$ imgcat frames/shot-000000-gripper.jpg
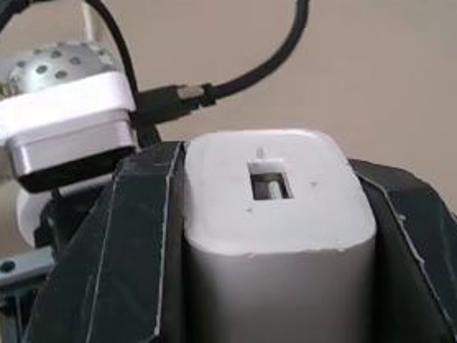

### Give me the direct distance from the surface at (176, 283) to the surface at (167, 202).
1.2 cm.

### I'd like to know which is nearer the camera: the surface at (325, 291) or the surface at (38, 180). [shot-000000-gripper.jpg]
The surface at (325, 291).

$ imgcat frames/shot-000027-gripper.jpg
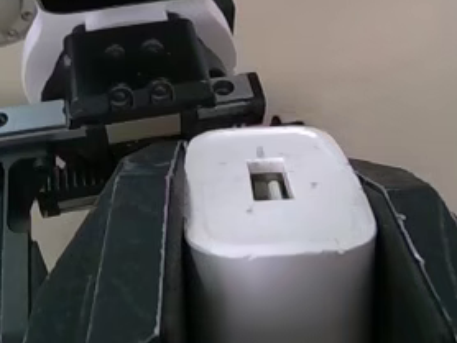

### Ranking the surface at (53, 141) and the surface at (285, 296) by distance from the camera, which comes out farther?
The surface at (53, 141).

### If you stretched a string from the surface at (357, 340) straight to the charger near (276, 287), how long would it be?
1.3 cm.

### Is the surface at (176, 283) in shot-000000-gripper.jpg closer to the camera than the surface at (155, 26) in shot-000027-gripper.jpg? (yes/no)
Yes.

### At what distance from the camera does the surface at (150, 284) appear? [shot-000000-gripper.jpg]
6.3 cm.

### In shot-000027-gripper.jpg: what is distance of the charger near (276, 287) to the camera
7.1 cm.

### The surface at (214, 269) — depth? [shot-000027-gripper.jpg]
7.1 cm.

